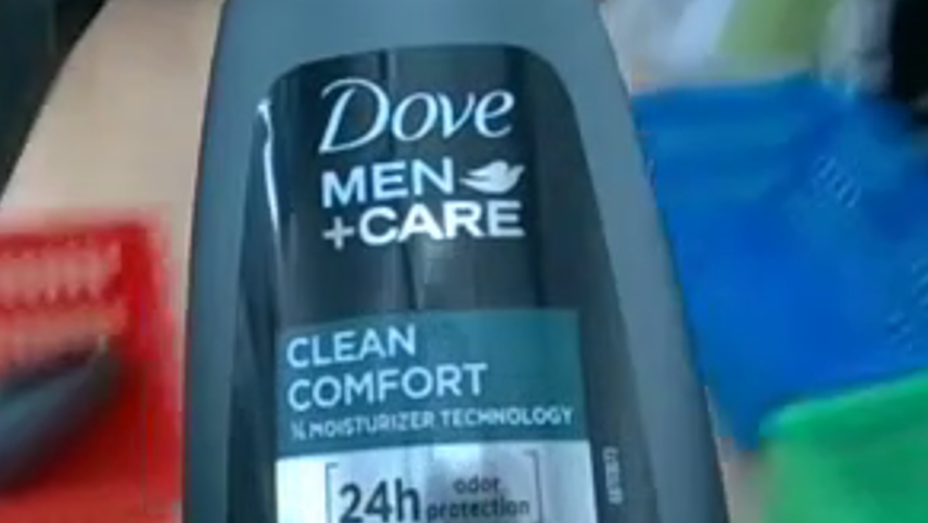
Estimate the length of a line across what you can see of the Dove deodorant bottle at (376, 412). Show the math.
True size ≈ 4.4 cm
Edge pixels: (189, 412), (703, 412)
Apparent size = 703 − 189 = 514 px
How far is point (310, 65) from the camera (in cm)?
9.0
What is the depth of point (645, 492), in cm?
8.2
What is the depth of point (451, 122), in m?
0.086
